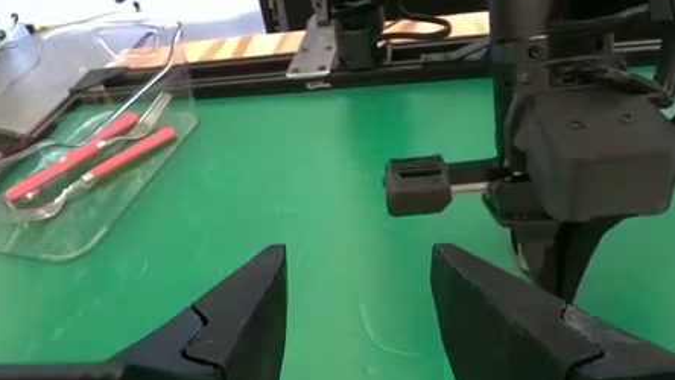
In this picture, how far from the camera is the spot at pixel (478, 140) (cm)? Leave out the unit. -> 43.9
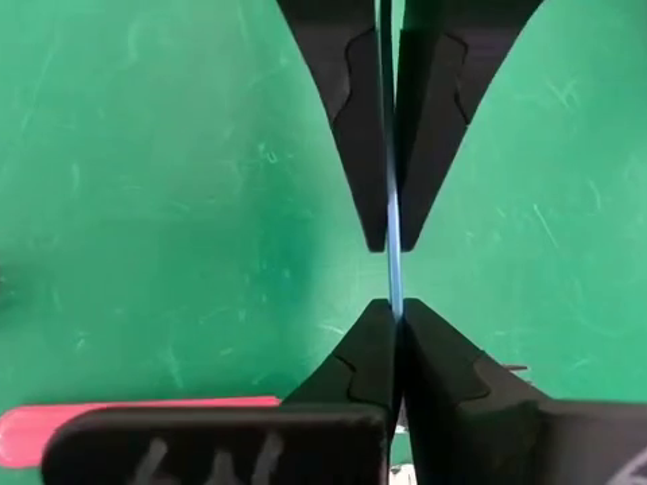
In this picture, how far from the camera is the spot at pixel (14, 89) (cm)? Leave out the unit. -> 20.1
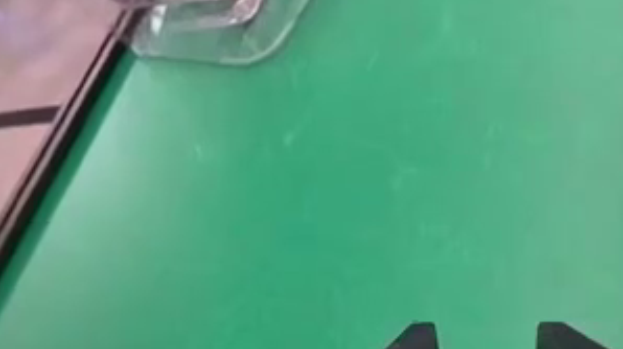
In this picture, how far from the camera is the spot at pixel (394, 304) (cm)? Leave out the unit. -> 30.6
